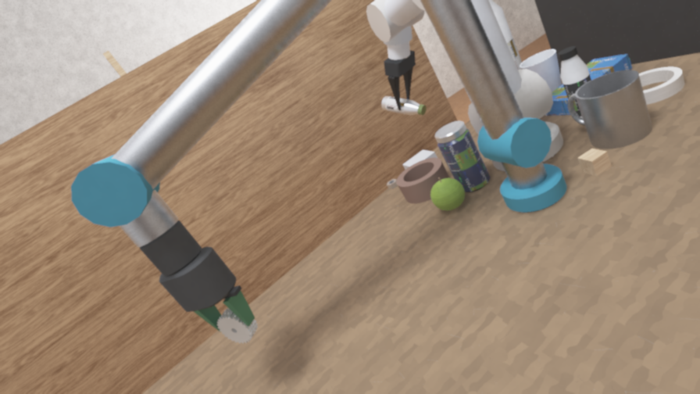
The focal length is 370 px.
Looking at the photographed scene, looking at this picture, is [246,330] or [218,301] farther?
[246,330]

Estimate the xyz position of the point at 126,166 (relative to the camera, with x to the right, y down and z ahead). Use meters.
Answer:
(-0.246, -0.033, 0.410)

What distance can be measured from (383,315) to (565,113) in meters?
0.592

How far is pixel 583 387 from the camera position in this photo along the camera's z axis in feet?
1.166

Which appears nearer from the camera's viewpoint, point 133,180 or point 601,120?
point 133,180

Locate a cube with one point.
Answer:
[594,162]

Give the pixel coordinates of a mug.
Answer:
(612, 110)

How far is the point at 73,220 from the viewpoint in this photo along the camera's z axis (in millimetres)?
951

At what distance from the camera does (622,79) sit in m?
0.627

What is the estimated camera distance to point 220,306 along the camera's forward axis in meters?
1.141

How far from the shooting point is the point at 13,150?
883mm

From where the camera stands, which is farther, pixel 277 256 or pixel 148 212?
pixel 277 256

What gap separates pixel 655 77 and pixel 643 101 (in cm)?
19.4

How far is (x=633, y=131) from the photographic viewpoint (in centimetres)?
60.0

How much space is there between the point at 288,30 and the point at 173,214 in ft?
0.884

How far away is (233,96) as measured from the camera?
44.4cm

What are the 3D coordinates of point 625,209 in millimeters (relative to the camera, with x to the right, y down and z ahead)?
(376, 17, 506)

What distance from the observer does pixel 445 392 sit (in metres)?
0.425

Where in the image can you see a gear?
[236, 327]

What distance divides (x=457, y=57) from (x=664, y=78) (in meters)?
0.484
